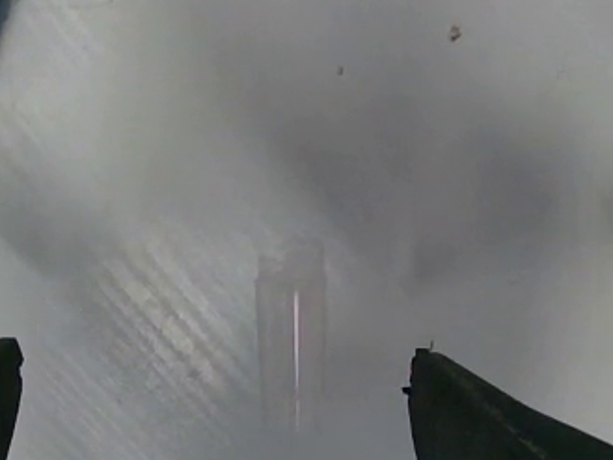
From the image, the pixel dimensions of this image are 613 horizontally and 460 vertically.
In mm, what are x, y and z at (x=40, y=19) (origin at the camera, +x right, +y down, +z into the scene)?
(-52, -41, 140)

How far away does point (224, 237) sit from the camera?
16.1 cm

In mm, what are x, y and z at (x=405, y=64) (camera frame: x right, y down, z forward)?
(19, -32, 149)

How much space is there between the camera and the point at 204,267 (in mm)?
163

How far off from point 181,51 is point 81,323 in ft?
0.221

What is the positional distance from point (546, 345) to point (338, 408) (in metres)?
0.052

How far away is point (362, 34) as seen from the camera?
14.6 centimetres

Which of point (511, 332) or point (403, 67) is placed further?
point (511, 332)

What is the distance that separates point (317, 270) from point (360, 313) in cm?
1.5

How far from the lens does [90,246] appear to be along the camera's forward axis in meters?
0.159

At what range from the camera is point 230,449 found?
0.605 feet

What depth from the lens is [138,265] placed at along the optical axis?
16.2 cm

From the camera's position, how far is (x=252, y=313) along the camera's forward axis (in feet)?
0.553

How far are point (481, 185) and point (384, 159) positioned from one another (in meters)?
0.022

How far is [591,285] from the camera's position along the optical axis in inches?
6.74

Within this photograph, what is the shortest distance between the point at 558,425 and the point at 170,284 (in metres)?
0.091

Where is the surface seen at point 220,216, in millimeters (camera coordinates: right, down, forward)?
(-19, -3, 159)

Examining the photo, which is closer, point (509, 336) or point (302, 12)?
point (302, 12)

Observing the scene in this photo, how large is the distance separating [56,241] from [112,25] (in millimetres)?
49

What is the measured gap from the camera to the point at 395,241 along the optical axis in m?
0.164

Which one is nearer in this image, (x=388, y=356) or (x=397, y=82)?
(x=397, y=82)
